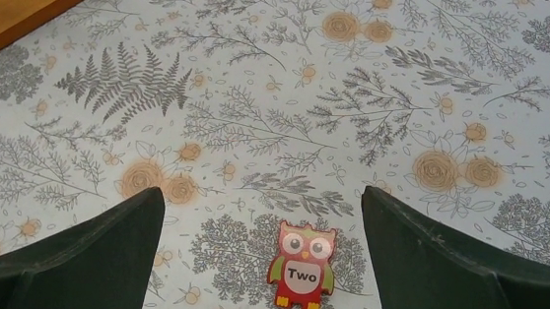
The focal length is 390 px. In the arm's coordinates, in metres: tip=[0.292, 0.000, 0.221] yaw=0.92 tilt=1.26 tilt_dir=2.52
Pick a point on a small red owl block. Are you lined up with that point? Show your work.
Small red owl block: pixel (301, 270)
Going straight down, the gripper lands at: (288, 254)
Offset right in the image ≈ 0.010 m
Offset up in the image ≈ -0.013 m
Image right, in the arm's axes = (cos(yaw), sin(yaw)) = (cos(0.92), sin(0.92)) = (0.606, 0.796)
Image up, in the arm's axes = (-sin(yaw), cos(yaw)) = (-0.796, 0.606)
Move = offset right · image right + offset up · image up = 0.010 · (0.606, 0.796) + (-0.013) · (-0.796, 0.606) = (0.016, 0.000) m
Target = tip + move = (0.292, 0.000) + (0.016, 0.000) = (0.308, 0.000) m
Distance to move = √(0.016² + 0.000²) = 0.016 m
Lined up (within 0.02 m)? 0.016 < 0.02, so yes
